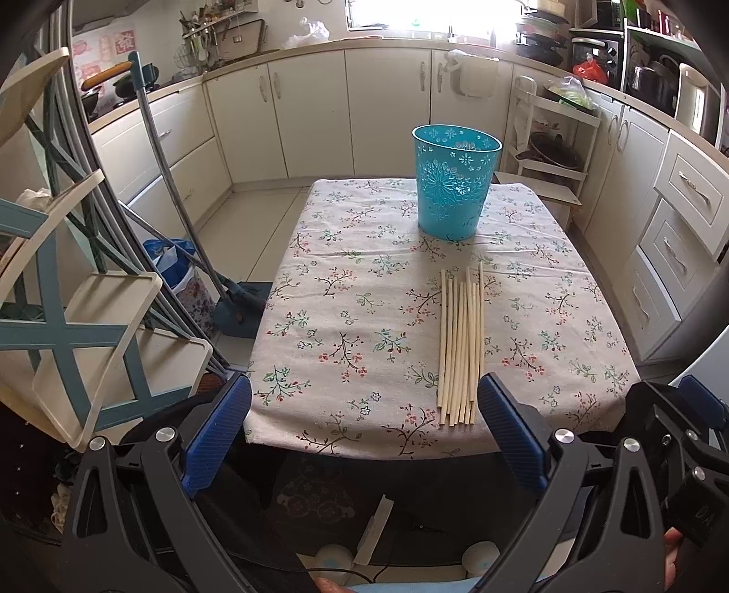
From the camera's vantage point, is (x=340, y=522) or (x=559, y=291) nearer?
(x=559, y=291)

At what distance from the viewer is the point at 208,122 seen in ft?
3.685

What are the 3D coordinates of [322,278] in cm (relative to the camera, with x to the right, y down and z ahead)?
(-5.5, -2.6, 38.1)

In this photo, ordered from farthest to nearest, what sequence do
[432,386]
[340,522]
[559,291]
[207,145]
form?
1. [207,145]
2. [340,522]
3. [559,291]
4. [432,386]

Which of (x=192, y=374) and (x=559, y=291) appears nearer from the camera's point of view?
(x=559, y=291)

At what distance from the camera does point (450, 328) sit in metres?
0.315

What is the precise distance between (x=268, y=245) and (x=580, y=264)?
112.7cm

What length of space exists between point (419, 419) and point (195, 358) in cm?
37.2

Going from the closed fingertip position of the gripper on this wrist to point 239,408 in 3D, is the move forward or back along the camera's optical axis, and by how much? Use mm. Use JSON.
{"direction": "back", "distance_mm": 30}

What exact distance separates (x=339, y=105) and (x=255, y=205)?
0.690 meters

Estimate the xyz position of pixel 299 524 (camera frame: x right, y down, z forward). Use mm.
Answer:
(-147, 527, 480)

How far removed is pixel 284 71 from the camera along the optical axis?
953 mm

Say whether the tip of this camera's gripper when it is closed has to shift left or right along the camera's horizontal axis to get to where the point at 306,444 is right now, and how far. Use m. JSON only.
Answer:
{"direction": "left", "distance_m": 0.053}

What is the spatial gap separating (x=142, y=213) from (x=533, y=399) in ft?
4.278

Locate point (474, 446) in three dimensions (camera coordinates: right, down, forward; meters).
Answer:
(0.110, 0.148, 0.234)

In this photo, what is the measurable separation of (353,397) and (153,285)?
28.3 cm

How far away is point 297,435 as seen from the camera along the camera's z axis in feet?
0.802

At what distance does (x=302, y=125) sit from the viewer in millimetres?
1174

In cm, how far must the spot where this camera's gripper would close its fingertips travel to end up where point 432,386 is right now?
16.6

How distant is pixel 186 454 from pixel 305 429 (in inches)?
8.10

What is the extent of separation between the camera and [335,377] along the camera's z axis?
28.1 centimetres

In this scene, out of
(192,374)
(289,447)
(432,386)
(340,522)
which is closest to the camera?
(289,447)

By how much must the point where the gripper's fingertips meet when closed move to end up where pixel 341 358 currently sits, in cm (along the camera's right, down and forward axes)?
(-2.2, 3.1, 16.6)

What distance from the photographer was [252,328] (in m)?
0.815

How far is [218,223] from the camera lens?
131.9 cm

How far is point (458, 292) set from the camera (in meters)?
0.354
